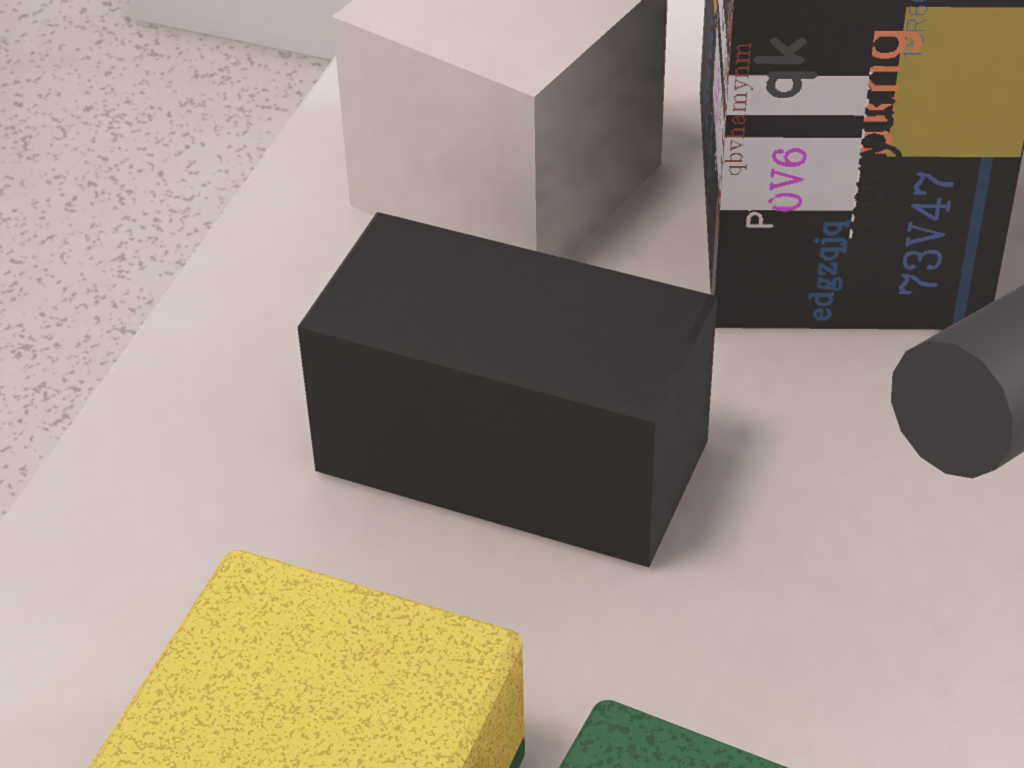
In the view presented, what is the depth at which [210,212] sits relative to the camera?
2.02m

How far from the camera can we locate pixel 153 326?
52.6 centimetres

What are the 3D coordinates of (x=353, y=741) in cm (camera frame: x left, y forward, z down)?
(2.9, 38.6, 6.6)

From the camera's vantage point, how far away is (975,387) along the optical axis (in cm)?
30.5

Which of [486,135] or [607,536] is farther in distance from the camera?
[486,135]

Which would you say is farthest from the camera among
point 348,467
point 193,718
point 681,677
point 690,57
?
point 690,57

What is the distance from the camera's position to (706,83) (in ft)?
1.82

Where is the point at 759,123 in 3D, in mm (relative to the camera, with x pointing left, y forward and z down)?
(-56, 475, -59)

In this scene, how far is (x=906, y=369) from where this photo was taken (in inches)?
12.34

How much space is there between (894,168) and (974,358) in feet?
0.61

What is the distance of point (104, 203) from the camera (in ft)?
6.66

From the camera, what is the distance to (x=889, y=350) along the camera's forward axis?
515mm

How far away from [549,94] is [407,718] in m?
0.17

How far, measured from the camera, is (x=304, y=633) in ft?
1.33

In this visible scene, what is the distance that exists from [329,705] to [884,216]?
0.616ft
